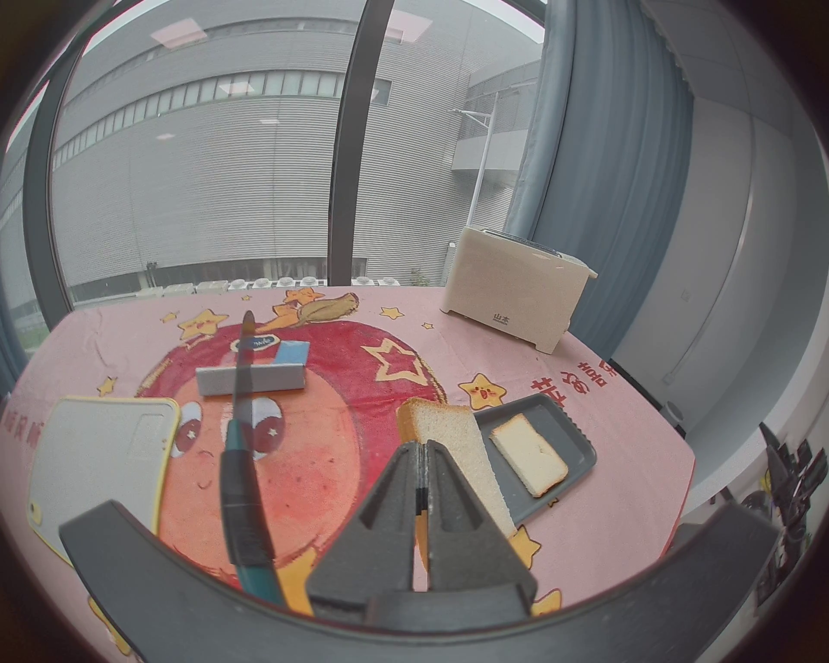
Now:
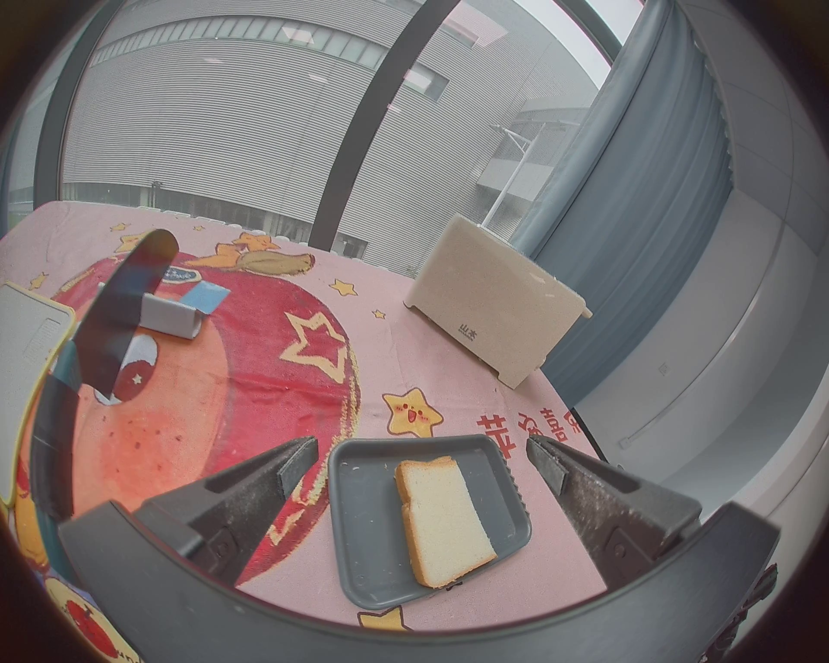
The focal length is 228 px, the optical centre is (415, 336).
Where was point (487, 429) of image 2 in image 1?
[540, 389]
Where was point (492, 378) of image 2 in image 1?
[531, 350]
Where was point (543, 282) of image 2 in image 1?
[550, 261]
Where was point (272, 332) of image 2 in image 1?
[360, 364]
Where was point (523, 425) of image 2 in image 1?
[567, 380]
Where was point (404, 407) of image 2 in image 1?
[476, 389]
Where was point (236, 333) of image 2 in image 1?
[334, 373]
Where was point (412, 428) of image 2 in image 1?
[488, 402]
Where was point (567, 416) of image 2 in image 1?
[602, 364]
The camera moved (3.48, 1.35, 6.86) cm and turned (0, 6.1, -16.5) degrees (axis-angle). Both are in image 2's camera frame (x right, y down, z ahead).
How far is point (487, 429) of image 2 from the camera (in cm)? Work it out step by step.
Same point in image 1: (540, 389)
Lens distortion: too large to triangulate
Depth ≈ 24.0 cm
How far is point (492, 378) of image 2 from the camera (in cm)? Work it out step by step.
Same point in image 1: (531, 350)
Lens distortion: too large to triangulate
Depth ≈ 32.6 cm
